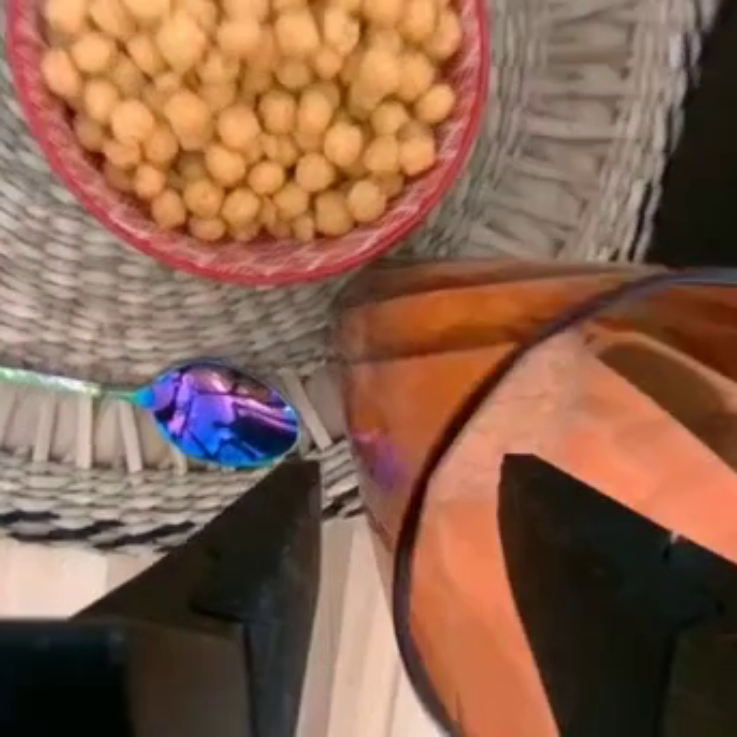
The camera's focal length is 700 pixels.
sideways move needed to align with the bowl at (243, 104)? -> Left 4.0 cm
The bowl at (243, 104) relative to the end effector axis, up/down, as seen from the wrist camera? -> Up 5.3 cm
Moving forward 4.9 cm along where it's aimed, does the hand stay short of the bowl at (243, 104)? -> Yes
